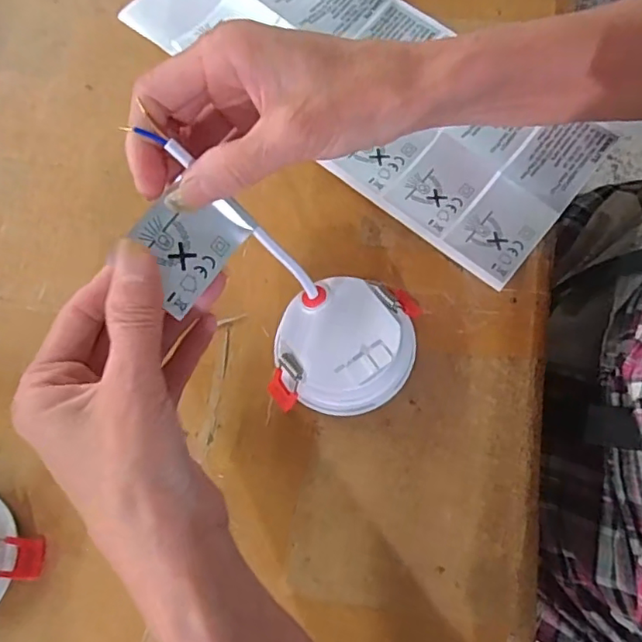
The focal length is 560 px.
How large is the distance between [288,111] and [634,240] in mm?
286

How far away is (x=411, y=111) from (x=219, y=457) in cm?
19.1

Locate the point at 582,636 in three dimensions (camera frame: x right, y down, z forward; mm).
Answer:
(154, 186, 329)

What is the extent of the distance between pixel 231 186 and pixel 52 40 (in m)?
0.218

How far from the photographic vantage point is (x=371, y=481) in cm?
28.5

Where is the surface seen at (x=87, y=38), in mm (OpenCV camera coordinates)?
(-150, -181, 357)

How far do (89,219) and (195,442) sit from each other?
0.478 ft

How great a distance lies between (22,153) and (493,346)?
29.9 cm

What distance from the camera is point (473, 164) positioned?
0.327 m

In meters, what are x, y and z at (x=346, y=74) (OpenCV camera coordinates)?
(0.010, -0.097, 0.218)

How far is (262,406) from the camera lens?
0.295m

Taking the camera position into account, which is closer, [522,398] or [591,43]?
[591,43]

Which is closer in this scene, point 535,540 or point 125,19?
point 535,540

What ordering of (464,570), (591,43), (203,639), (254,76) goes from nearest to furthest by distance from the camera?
(203,639)
(254,76)
(591,43)
(464,570)

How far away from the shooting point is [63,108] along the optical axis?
34.4cm

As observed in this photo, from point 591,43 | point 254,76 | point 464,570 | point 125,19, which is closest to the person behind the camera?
point 254,76

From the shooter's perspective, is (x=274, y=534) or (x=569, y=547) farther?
(x=569, y=547)

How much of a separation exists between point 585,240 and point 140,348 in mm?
353

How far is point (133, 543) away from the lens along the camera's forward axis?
18.3 cm

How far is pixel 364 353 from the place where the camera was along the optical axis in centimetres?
26.7

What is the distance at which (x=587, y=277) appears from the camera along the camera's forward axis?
1.216ft

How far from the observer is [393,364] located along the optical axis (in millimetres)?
263

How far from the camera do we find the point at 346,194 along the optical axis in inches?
12.79
